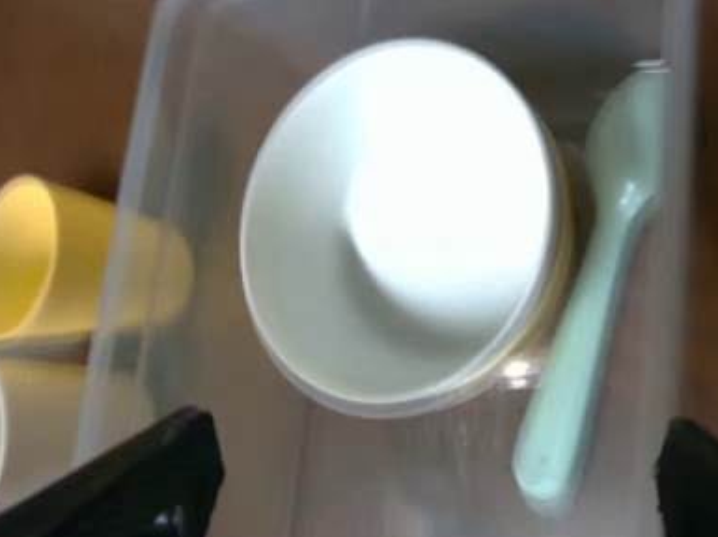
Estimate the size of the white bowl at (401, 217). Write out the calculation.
True span ≈ 12.1 cm
Opposite edges: (400, 41), (400, 414)
Apparent span = 414 − 41 = 373 px
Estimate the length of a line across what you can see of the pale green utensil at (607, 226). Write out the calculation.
True span ≈ 16.5 cm
Opposite edges: (542, 511), (643, 71)
Apparent span = √((643 − 542)² + (511 − 71)²) = 451 px
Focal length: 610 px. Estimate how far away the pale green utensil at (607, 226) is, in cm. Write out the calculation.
Depth = focal length × true span / apparent span = 610 × 16.5 / 451 = 22.3 cm
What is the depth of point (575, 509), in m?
0.217
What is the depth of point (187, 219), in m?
0.222
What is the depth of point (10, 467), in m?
0.253
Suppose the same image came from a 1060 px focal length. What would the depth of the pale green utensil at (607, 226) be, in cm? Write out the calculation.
Depth = focal length × true span / apparent span = 1060 × 16.5 / 451 = 38.8 cm
